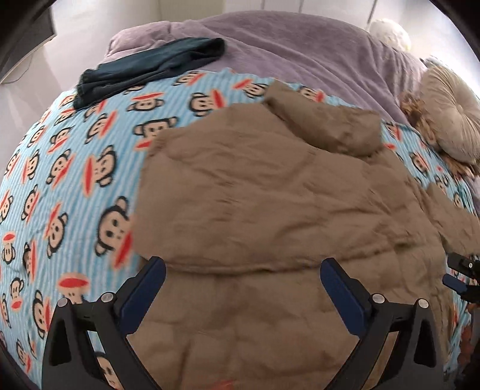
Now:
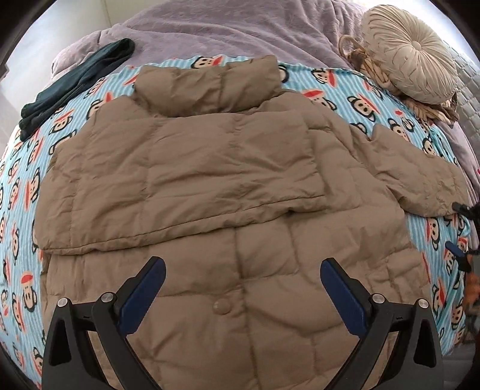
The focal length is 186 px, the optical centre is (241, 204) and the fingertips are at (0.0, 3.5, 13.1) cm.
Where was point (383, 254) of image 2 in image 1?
[435, 278]
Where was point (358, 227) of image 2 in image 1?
[427, 259]
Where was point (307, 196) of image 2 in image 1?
[408, 235]
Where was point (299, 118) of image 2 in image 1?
[400, 177]
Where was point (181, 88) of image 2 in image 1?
[324, 123]
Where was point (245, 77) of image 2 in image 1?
[367, 130]
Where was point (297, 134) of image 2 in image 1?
[400, 189]
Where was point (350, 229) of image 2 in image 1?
[424, 260]
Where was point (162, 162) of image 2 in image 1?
[329, 192]
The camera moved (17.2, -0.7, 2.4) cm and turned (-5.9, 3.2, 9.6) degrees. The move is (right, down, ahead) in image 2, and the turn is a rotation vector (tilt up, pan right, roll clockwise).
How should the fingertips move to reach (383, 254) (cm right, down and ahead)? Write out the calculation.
Match in image 1: (435, 278)
Lens distortion: too large to triangulate
Depth by eye ≈ 16.4 cm
Right of the camera ≈ 16.7 cm
Down from the camera ≈ 5.8 cm
Offset = (right, down, depth) - fingertips = (16.7, 5.8, 16.4) - (0.0, 3.5, 13.1) = (16.7, 2.3, 3.3) cm
Between the fingers? no
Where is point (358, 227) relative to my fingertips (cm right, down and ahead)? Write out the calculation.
Match in image 1: (427, 259)
Lens distortion: too large to triangulate
Depth by eye ≈ 17.1 cm
Right of the camera ≈ 12.6 cm
Down from the camera ≈ 2.5 cm
Offset = (right, down, depth) - fingertips = (12.6, 2.5, 17.1) - (0.0, 3.5, 13.1) = (12.6, -1.0, 4.0) cm
Between the fingers? no
